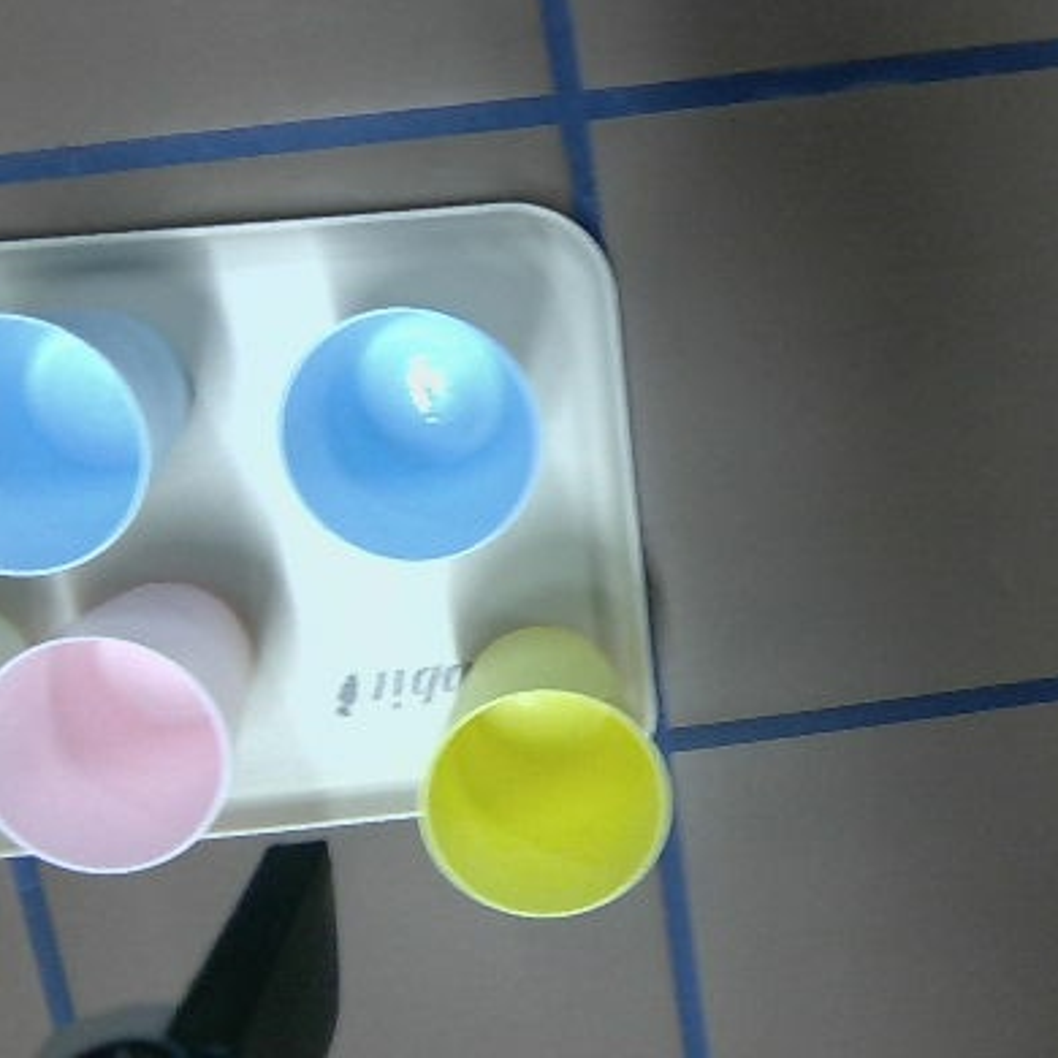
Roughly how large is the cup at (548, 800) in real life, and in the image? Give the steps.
True span ~ 8.8 cm
Endpoints: (506, 909), (604, 656)
Span in the image = sqrt((604 - 506)**2 + (909 - 656)**2) = 271 px
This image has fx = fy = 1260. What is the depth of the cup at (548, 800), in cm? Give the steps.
Distance = focal length * true span / span in the image = 1260 * 8.8 / 271 = 40.9 cm
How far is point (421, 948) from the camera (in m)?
0.49
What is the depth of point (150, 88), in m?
0.42
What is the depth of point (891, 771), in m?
0.49
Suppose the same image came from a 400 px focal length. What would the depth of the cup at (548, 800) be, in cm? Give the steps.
Distance = focal length * true span / span in the image = 400 * 8.8 / 271 = 13.0 cm
